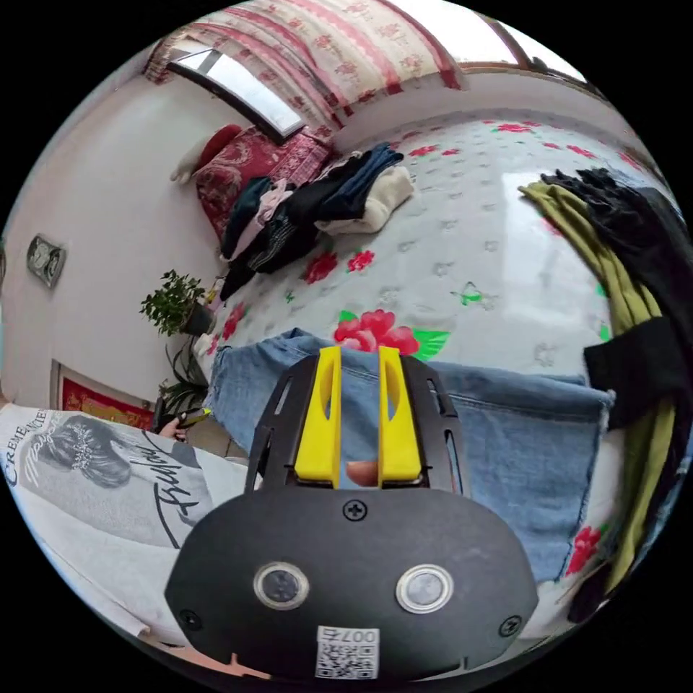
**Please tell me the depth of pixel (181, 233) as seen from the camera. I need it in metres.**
Maybe 0.999 metres.

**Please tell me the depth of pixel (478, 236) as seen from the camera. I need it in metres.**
Maybe 0.319 metres.

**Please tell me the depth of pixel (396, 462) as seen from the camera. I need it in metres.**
Maybe 0.061 metres.

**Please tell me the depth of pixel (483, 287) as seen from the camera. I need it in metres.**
Maybe 0.285 metres.

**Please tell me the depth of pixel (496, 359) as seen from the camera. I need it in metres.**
Maybe 0.241 metres.

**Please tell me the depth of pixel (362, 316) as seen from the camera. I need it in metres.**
Maybe 0.411 metres.

